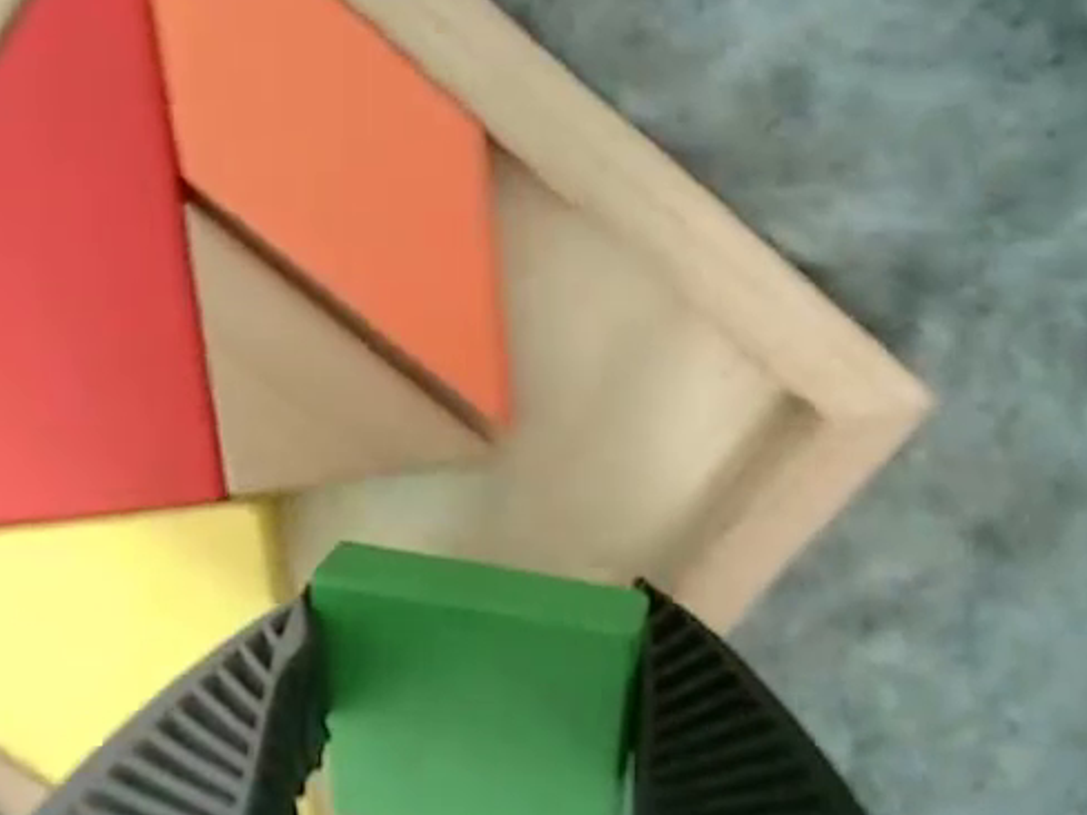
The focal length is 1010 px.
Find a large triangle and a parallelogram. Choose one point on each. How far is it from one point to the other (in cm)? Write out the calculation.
Large triangle: at (16, 341), depth ≈ 11.4 cm
Parallelogram: at (337, 163), depth ≈ 11.0 cm
Gap across the image ≈ 4.1 cm
Depth gap = 11.4 - 11.0 = 0.4 cm
Distance = √(gap across the image² + depth gap²) = √(4.1² + 0.4²) = 4.1 cm
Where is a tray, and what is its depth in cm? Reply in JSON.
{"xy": [794, 388], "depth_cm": 11.4}
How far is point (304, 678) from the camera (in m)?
0.104
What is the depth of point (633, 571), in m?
0.127
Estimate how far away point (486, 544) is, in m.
0.126
